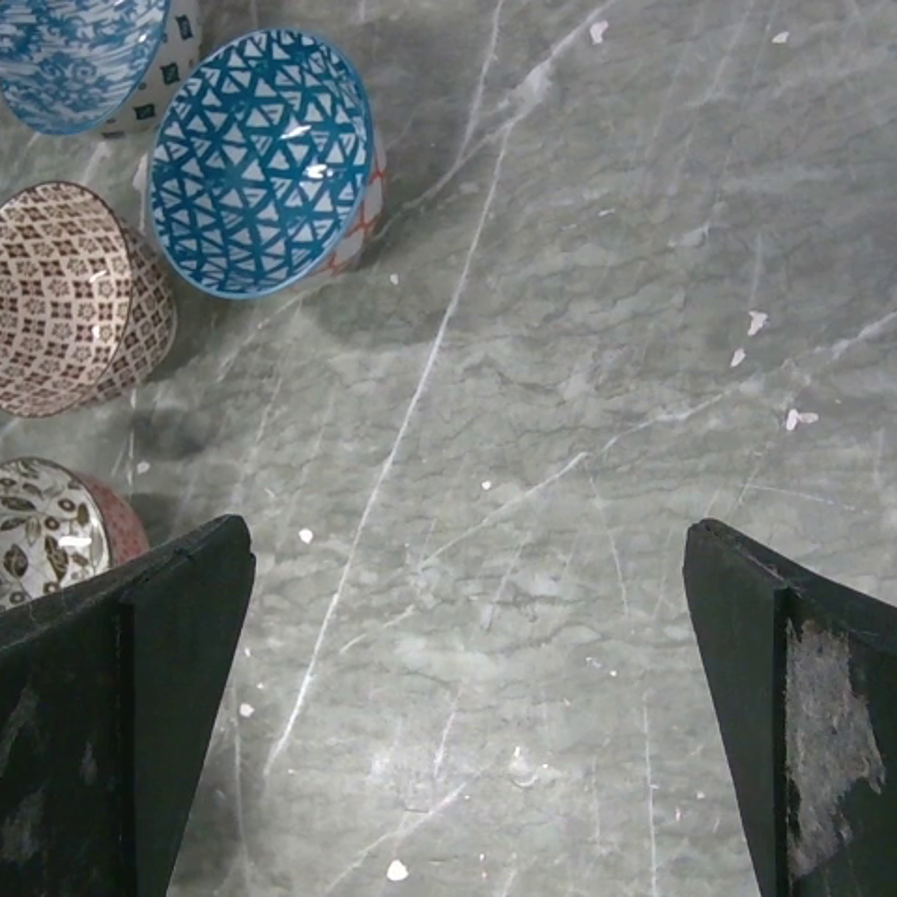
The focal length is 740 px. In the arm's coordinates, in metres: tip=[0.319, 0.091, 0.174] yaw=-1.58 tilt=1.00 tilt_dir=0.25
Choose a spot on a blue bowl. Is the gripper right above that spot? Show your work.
Blue bowl: pixel (266, 141)
Where the gripper would land: (637, 510)
Offset right in the image: about -0.173 m
Offset up in the image: about 0.176 m
Image right, in the arm's axes = (cos(yaw), sin(yaw)) = (cos(-1.58), sin(-1.58)) = (-0.009, -1.000)
Image up, in the arm's axes = (-sin(yaw), cos(yaw)) = (1.000, -0.009)
Move = offset right * image right + offset up * image up = -0.173 * (-0.009, -1.000) + 0.176 * (1.000, -0.009) = (0.178, 0.171) m
New position = tip + move = (0.319, 0.091) + (0.178, 0.171) = (0.497, 0.262) m
Length of the move = sqrt(0.178^2 + 0.171^2) = 0.247 m
Lined up (within 0.02 m)? 0.247 >= 0.02, so no
